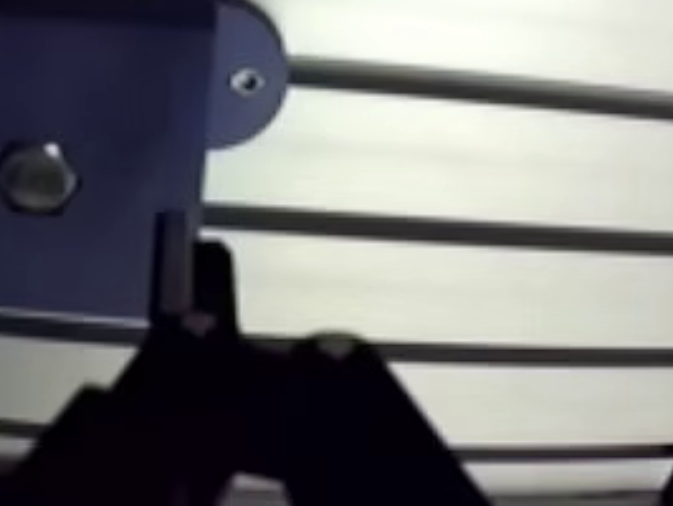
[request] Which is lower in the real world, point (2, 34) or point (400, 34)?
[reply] Point (400, 34)
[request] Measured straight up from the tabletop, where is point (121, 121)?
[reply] 7.1 cm
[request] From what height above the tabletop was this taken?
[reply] 25.1 cm
